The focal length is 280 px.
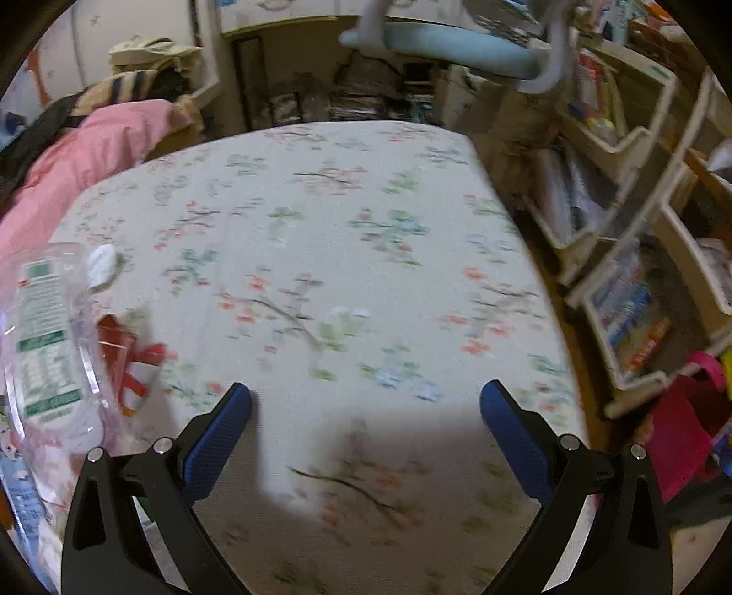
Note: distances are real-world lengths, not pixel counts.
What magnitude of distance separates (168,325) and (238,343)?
0.148 ft

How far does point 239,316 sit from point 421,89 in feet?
4.72

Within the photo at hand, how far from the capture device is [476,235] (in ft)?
0.50

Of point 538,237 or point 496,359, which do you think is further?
point 538,237

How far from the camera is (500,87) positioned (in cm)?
52.8

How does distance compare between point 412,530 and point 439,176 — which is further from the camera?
point 439,176

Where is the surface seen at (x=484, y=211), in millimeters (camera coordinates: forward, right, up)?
(164, 77, 62)

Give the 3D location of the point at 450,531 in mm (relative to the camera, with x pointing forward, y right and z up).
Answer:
(75, 31, -81)

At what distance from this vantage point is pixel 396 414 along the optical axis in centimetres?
10.0

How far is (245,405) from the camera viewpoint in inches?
3.80

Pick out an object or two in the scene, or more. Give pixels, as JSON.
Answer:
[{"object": "pink bag", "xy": [686, 421]}, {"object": "clear bag", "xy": [51, 330]}]

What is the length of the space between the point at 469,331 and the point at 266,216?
0.13m

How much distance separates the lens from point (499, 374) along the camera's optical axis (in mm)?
107

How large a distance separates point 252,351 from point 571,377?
0.15 meters

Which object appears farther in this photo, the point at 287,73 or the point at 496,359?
the point at 287,73

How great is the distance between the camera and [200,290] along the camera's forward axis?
130 mm

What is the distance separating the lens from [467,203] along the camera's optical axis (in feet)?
0.55

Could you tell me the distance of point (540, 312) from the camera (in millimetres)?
123
